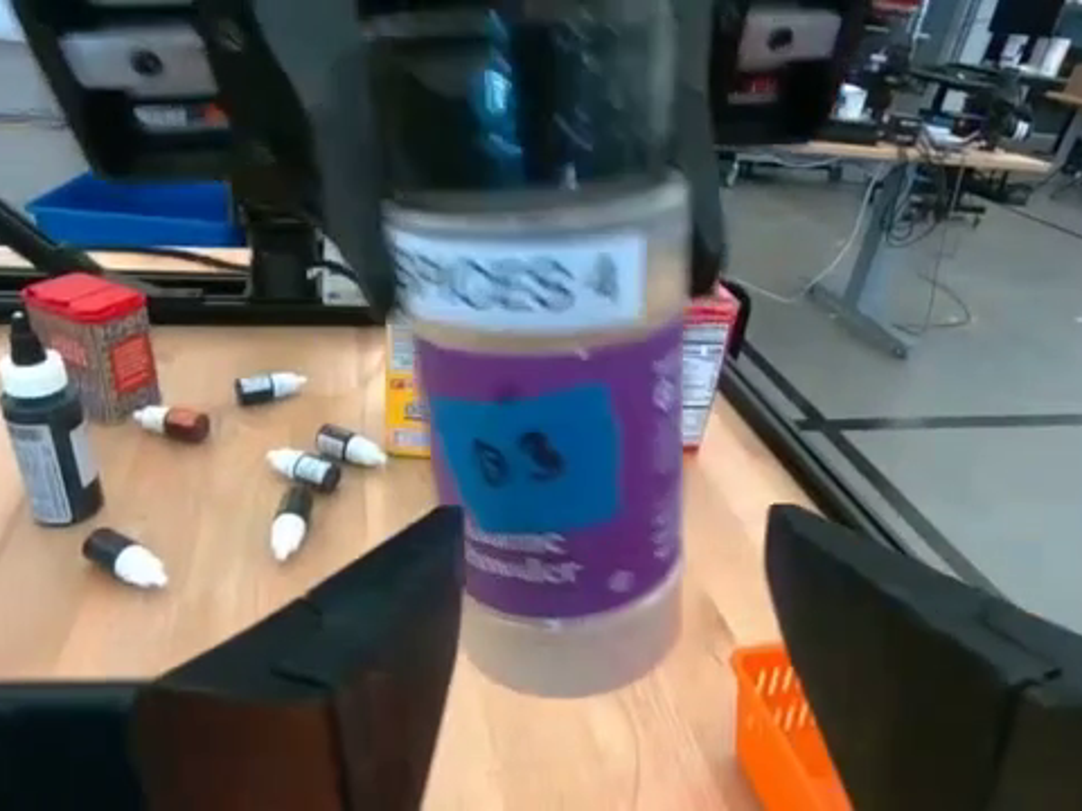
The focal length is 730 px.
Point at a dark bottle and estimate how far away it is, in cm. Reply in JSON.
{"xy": [46, 424], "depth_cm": 36.5}
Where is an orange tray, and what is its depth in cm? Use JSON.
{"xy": [787, 764], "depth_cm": 27.3}
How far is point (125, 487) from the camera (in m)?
0.434
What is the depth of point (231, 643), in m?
0.065
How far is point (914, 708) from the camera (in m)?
0.070
